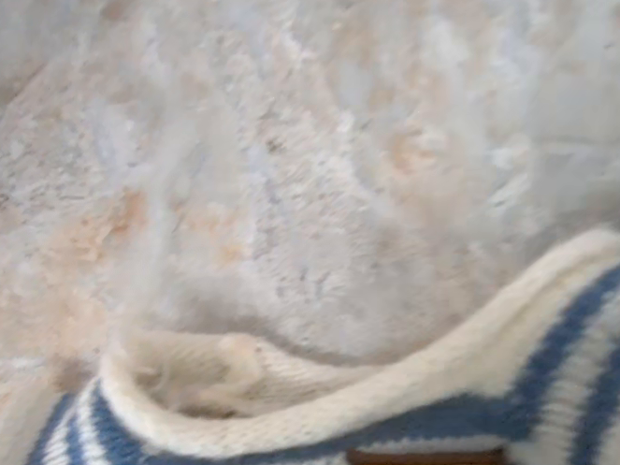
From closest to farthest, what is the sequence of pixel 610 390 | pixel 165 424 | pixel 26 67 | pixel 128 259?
pixel 610 390, pixel 165 424, pixel 128 259, pixel 26 67

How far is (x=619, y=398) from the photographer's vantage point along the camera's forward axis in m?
0.10

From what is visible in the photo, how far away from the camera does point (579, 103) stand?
0.489 feet

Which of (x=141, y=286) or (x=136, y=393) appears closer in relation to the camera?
(x=136, y=393)

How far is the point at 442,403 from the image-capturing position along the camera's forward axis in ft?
0.42

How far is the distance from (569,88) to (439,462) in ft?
0.28

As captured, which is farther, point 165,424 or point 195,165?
point 195,165

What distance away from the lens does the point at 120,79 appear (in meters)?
0.19

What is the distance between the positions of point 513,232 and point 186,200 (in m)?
0.09

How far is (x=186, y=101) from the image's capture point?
0.18m

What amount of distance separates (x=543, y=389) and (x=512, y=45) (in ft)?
0.26

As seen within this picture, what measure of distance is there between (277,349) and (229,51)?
7.8 centimetres

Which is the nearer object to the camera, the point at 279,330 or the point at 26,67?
the point at 279,330

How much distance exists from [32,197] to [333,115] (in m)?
0.09

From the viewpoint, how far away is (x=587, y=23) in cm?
15.3

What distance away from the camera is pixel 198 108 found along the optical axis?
18.2 centimetres

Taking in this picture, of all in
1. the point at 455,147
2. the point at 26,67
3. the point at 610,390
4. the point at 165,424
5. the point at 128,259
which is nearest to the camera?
the point at 610,390

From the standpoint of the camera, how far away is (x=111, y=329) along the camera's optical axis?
174 mm

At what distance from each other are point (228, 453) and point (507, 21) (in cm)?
11.4

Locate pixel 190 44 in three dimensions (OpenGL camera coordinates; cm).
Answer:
(-3.4, 4.7, -18.8)

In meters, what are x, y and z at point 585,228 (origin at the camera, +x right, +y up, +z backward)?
(0.061, -0.001, -0.142)

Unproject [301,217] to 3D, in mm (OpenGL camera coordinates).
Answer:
(-2, 2, -164)

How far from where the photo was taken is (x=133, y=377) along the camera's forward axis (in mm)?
145
